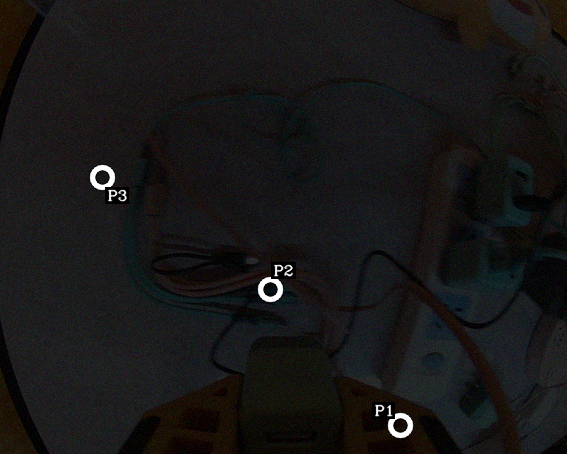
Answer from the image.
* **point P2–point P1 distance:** 5.7 inches
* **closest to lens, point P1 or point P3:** point P1
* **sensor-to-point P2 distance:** 7.8 inches
